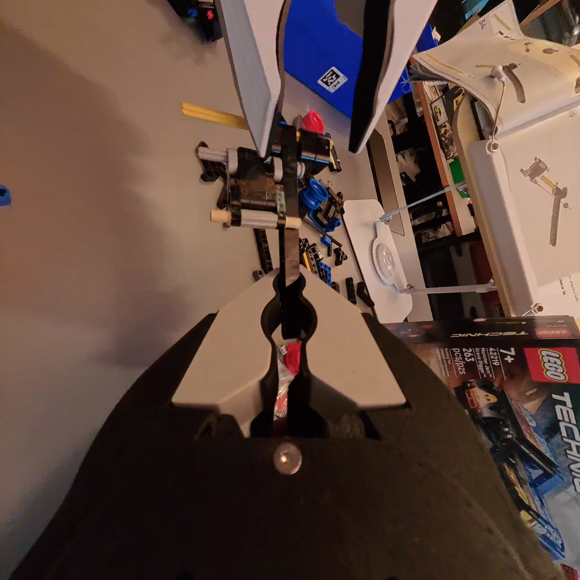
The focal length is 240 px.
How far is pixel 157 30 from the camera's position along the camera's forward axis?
0.207 m

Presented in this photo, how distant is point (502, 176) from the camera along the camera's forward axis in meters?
0.265

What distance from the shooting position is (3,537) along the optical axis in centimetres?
10.3

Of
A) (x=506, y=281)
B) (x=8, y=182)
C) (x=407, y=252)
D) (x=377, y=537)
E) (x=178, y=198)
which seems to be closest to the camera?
(x=377, y=537)

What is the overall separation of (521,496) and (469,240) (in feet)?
4.267

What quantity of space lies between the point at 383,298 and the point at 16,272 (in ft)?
1.333

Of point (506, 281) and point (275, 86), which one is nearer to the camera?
point (275, 86)

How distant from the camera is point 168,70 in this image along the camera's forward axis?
0.677 feet

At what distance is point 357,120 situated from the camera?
0.112 m

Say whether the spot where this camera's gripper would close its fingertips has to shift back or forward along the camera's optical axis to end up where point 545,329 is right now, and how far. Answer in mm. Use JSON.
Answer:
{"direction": "forward", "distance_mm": 61}

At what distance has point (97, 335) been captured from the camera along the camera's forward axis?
13.9cm

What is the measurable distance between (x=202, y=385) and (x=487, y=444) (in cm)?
30.3

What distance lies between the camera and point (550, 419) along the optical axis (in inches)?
8.05

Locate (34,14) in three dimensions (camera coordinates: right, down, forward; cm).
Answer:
(-15.5, -16.7, 14.8)

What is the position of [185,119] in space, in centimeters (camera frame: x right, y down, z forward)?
(-9.0, -14.6, 20.8)

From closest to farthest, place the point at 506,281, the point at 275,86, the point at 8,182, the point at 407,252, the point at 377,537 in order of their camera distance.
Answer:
the point at 377,537 → the point at 275,86 → the point at 8,182 → the point at 506,281 → the point at 407,252

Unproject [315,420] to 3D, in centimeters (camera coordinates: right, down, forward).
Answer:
(2.2, 11.1, 20.7)

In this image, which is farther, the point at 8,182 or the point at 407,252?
the point at 407,252

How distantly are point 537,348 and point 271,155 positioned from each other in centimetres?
25.8

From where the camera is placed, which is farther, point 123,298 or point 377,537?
point 123,298

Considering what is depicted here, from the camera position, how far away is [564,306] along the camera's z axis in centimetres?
29.5

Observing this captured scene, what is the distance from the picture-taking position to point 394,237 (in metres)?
0.506

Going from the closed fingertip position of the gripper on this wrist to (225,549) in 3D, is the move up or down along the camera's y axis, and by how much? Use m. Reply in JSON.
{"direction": "down", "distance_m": 0.056}

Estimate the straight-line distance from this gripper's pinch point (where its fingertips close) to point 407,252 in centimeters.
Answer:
47.9

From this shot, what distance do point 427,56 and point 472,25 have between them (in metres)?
0.066

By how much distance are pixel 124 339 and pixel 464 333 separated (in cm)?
30.2

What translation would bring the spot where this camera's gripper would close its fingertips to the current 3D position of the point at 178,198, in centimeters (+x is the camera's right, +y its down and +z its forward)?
(-8.8, -5.7, 3.8)
